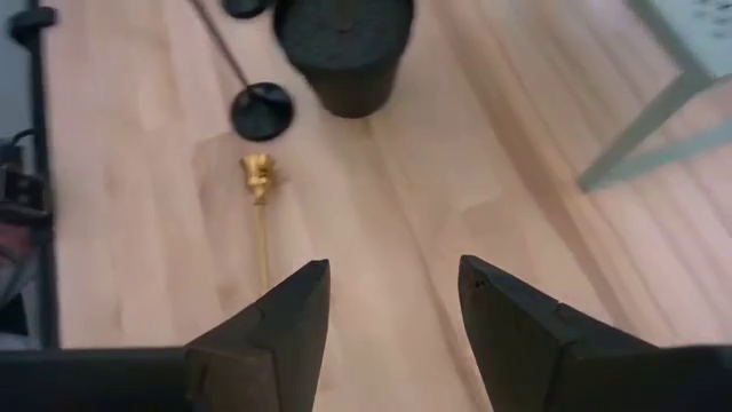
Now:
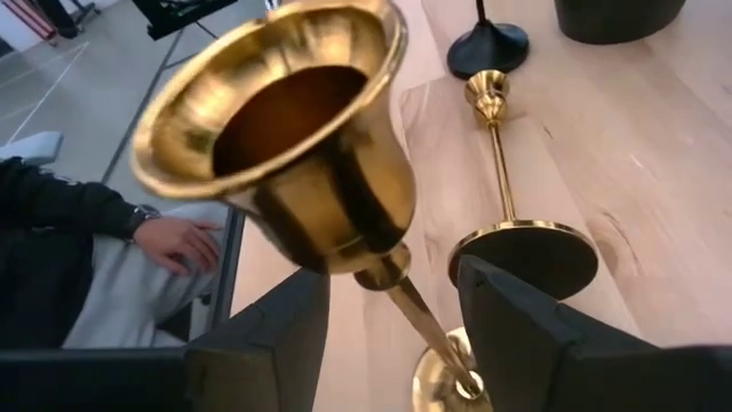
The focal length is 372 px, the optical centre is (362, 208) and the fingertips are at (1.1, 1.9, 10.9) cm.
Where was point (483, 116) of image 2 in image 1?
[252, 194]
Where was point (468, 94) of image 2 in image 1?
[243, 167]
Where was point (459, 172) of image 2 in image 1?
[240, 235]
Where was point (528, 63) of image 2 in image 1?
[293, 128]
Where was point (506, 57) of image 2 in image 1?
[276, 121]
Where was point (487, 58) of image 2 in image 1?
[262, 126]
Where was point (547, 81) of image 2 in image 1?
[304, 148]
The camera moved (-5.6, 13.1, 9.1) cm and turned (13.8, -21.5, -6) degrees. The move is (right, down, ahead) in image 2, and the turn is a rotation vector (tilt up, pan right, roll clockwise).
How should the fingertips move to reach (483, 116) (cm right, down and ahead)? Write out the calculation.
In image 1: (252, 194)
Lens distortion: small
With the camera's turn undone = (252, 194) rotated by (-13.8, 21.5, 6) degrees = (392, 280)
Disparity in y = 280 - 116 = 164 px
Pixels from centre = 280 - 208 = 72 px
Depth = (focal length * move down - pixels from centre * move ahead) / disparity = (372 * 13.1 - 72 * 9.1) / 164 = (4873.2 - 655.2) / 164 = 4218 / 164 = 25.7 cm
Right of the camera = (x - centre x) * depth / focal length = (483 - 362) * 25.7 / 372 = 8.4 cm
Down from the camera = (y - centre y) * depth / focal length = (116 - 208) * 25.7 / 372 = -6.4 cm
From the fingertips = (right, down, depth) - fingertips = (8.4, -6.4, 25.7) - (1.1, 1.9, 10.9) = (7.3, -8.3, 14.8) cm
Would closing now pinch that exact spot? no
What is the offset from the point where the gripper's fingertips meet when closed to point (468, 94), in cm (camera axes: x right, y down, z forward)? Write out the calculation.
In image 1: (243, 167)
Lens distortion: small
With the camera's turn undone = (243, 167) rotated by (-13.8, 21.5, 6) degrees = (387, 253)
Disparity in y = 253 - 94 = 159 px
Pixels from centre = 253 - 208 = 45 px
Depth = (focal length * move down - pixels from centre * move ahead) / disparity = (372 * 13.1 - 45 * 9.1) / 159 = (4873.2 - 409.5) / 159 = 4463.7 / 159 = 28.1 cm
Right of the camera = (x - centre x) * depth / focal length = (468 - 362) * 28.1 / 372 = 8.0 cm
Down from the camera = (y - centre y) * depth / focal length = (94 - 208) * 28.1 / 372 = -8.6 cm
From the fingertips = (right, down, depth) - fingertips = (8.0, -8.6, 28.1) - (1.1, 1.9, 10.9) = (6.9, -10.5, 17.2) cm
Would closing now pinch that exact spot? no
